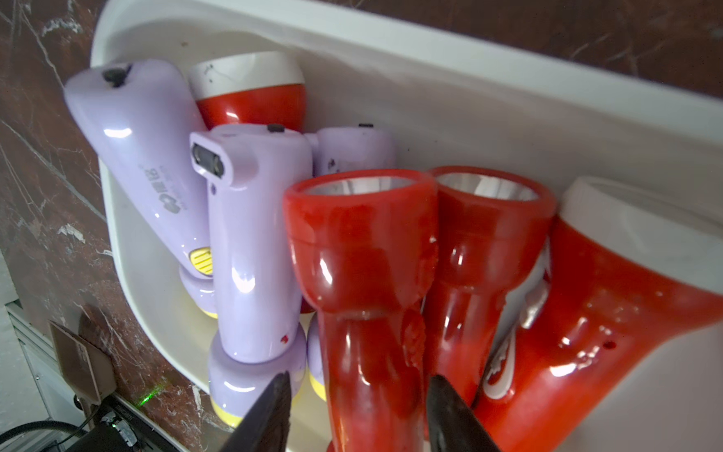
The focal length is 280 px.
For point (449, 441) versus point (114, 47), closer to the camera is point (449, 441).
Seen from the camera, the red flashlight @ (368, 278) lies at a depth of 0.071 m.
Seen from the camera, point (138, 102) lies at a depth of 0.085 m.
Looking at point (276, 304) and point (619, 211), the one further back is point (276, 304).
